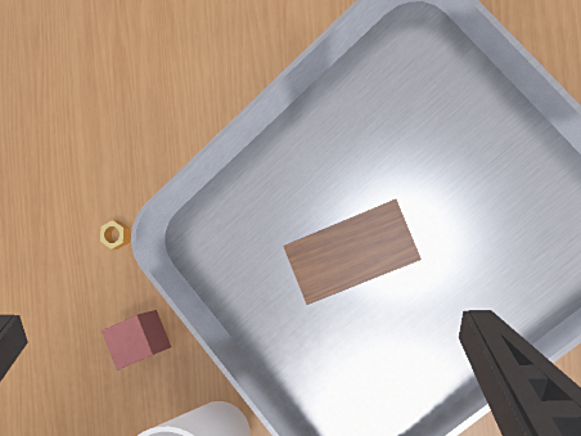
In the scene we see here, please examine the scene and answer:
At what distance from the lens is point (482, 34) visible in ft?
1.107

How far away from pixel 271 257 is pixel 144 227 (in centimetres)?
9.2

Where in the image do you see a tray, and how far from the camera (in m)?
(468,199), 0.354 m

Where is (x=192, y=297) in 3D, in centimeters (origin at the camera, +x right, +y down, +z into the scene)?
(-7.1, 5.8, 38.0)

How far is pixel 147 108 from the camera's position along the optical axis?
0.413 meters

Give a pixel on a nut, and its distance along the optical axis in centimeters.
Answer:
(108, 230), 40.9 centimeters

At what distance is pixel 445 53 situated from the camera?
363 millimetres

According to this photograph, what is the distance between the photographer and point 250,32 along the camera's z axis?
0.398m

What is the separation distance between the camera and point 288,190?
1.252 feet

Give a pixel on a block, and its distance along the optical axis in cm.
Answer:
(352, 252), 34.0 cm

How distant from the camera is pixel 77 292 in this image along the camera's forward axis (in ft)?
1.371

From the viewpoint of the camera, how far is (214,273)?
391mm

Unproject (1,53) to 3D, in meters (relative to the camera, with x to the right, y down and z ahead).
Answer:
(-0.235, -0.133, 0.444)

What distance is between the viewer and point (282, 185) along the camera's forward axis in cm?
38.3
